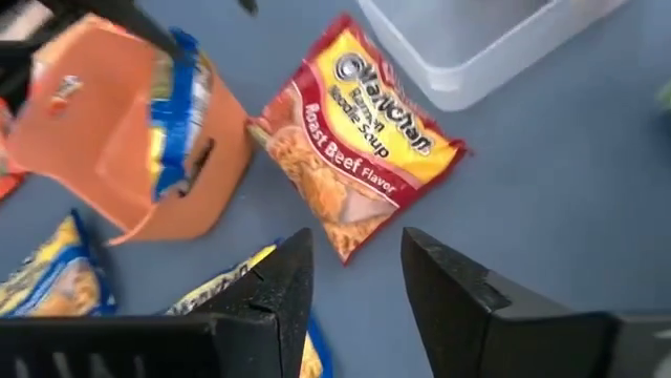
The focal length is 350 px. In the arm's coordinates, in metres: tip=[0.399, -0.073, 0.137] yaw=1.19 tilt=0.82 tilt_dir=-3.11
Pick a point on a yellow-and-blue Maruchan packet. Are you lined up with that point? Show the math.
Yellow-and-blue Maruchan packet: pixel (57, 287)
Spot straight below the gripper: (429, 284)
Error right in the image: about -0.310 m
Error up in the image: about 0.003 m
Image right, in the arm's axes = (cos(yaw), sin(yaw)) = (cos(1.19), sin(1.19)) = (0.372, 0.928)
Image up, in the arm's axes = (-sin(yaw), cos(yaw)) = (-0.928, 0.372)
Move = error right * image right + error up * image up = -0.310 * (0.372, 0.928) + 0.003 * (-0.928, 0.372) = (-0.118, -0.287) m
New position = tip + move = (0.399, -0.073) + (-0.118, -0.287) = (0.281, -0.360) m
Distance to move = sqrt((-0.118)^2 + (-0.287)^2) = 0.310 m
Lined up (within 0.02 m)? 0.310 >= 0.02, so no
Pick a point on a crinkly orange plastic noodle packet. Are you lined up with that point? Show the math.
Crinkly orange plastic noodle packet: pixel (362, 151)
Spot straight below the gripper: (429, 284)
Error right in the image: about -0.027 m
Error up in the image: about 0.076 m
Image right, in the arm's axes = (cos(yaw), sin(yaw)) = (cos(1.19), sin(1.19)) = (0.372, 0.928)
Image up, in the arm's axes = (-sin(yaw), cos(yaw)) = (-0.928, 0.372)
Move = error right * image right + error up * image up = -0.027 * (0.372, 0.928) + 0.076 * (-0.928, 0.372) = (-0.081, 0.003) m
New position = tip + move = (0.399, -0.073) + (-0.081, 0.003) = (0.318, -0.070) m
Distance to move = sqrt((-0.081)^2 + 0.003^2) = 0.081 m
Lined up (within 0.02 m)? 0.081 >= 0.02, so no
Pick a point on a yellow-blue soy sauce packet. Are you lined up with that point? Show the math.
Yellow-blue soy sauce packet: pixel (182, 77)
Spot straight below the gripper: (429, 284)
Error right in the image: about -0.126 m
Error up in the image: about 0.122 m
Image right, in the arm's axes = (cos(yaw), sin(yaw)) = (cos(1.19), sin(1.19)) = (0.372, 0.928)
Image up, in the arm's axes = (-sin(yaw), cos(yaw)) = (-0.928, 0.372)
Move = error right * image right + error up * image up = -0.126 * (0.372, 0.928) + 0.122 * (-0.928, 0.372) = (-0.160, -0.072) m
New position = tip + move = (0.399, -0.073) + (-0.160, -0.072) = (0.239, -0.145) m
Distance to move = sqrt((-0.160)^2 + (-0.072)^2) = 0.175 m
Lined up (within 0.02 m)? 0.175 >= 0.02, so no
